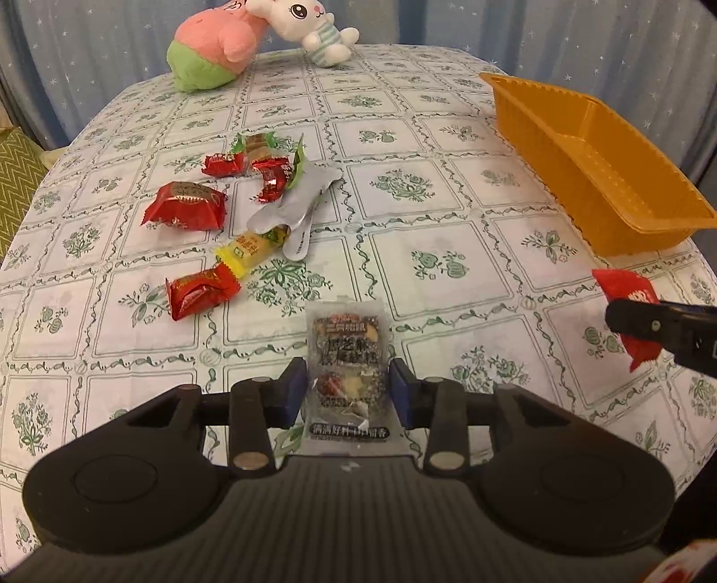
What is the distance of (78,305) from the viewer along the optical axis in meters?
0.192

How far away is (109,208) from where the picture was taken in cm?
25.8

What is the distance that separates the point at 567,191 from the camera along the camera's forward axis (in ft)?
0.779

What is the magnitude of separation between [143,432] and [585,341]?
234 millimetres

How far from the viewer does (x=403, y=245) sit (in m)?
0.226

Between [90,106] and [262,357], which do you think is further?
[90,106]

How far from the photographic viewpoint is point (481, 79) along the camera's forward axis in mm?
456

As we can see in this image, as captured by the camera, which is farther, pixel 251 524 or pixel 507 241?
pixel 507 241

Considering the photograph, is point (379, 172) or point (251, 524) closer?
point (251, 524)

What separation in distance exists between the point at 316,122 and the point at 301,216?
16.9 cm

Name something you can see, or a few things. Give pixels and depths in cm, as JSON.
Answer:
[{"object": "yellow bar", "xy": [244, 251], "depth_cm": 20.7}, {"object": "crumpled silver wrapper", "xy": [295, 206], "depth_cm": 22.2}]

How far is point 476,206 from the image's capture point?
0.825ft

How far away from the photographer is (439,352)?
17.8cm

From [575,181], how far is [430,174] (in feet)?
0.420

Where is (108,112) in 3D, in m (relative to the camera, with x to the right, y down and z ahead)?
(-0.431, -0.306, 0.424)

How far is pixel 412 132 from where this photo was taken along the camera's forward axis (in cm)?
32.4

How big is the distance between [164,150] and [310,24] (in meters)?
0.301

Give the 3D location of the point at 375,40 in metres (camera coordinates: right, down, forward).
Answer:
(0.058, -0.538, 0.598)
